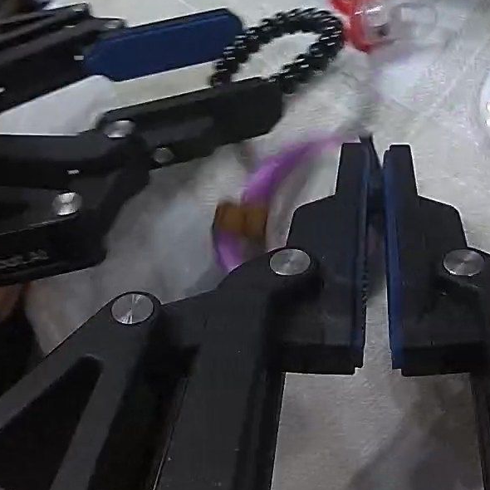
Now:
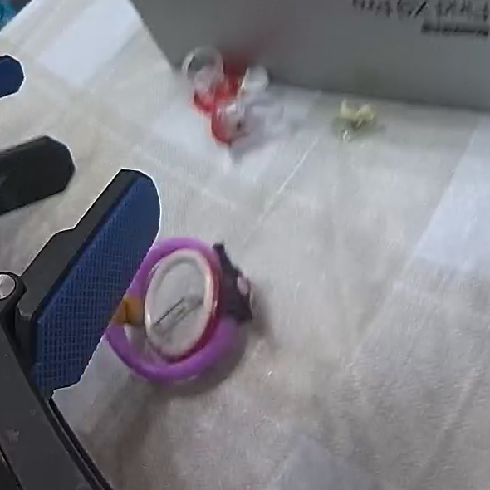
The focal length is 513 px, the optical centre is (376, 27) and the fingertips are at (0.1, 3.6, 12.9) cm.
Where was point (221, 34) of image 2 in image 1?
out of view
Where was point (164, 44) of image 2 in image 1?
out of view
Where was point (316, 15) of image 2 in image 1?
out of view
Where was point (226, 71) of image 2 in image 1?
out of view
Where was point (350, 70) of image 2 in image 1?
out of view
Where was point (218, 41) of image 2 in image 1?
out of view
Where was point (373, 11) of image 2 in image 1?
out of view
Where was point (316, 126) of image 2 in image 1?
[478, 36]
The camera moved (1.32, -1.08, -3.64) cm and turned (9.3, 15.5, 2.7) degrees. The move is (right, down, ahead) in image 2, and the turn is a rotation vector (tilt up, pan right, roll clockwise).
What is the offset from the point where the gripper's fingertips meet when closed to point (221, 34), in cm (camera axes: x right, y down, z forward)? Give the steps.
In image 1: out of view, so can't triangulate
Depth by eye: about 22.2 cm
Right of the camera: about -6.9 cm
Down from the camera: about 0.3 cm
Offset = (right, down, depth) - fingertips = (-6.9, 0.3, 22.2) - (0.1, 3.6, 12.9) = (-7.0, -3.3, 9.3) cm
Would closing now pinch that exact spot? no
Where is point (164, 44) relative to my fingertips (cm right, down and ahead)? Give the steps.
In image 1: out of view, so can't triangulate
Depth by eye: about 24.8 cm
Right of the camera: about -10.9 cm
Down from the camera: about 0.9 cm
Offset = (right, down, depth) - fingertips = (-10.9, 0.9, 24.8) - (0.1, 3.6, 12.9) = (-11.0, -2.7, 11.9) cm
Would closing now pinch that exact spot? no
